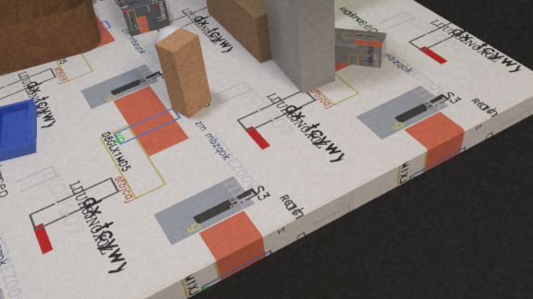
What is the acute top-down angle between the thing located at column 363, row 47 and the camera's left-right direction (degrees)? 19 deg
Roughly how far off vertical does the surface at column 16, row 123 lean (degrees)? 90 deg
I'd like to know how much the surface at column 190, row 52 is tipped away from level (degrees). 90 deg
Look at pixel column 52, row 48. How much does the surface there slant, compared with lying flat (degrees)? 90 deg
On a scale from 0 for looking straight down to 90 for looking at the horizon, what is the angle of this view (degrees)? 46 deg
